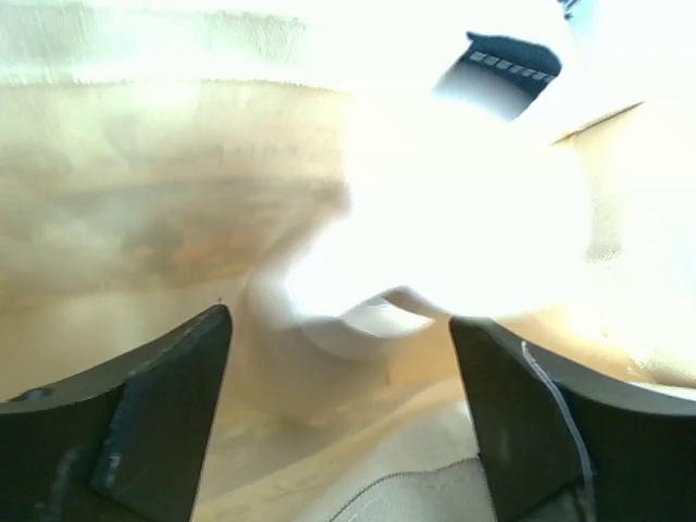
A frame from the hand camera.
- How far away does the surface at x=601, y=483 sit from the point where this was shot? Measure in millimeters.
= 65
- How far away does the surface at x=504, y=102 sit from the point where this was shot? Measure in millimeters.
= 145
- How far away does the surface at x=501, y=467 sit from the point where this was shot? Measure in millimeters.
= 105
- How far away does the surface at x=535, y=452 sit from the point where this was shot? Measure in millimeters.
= 86
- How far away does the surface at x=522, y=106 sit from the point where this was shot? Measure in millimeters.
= 146
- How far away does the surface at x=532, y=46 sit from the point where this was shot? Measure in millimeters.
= 133
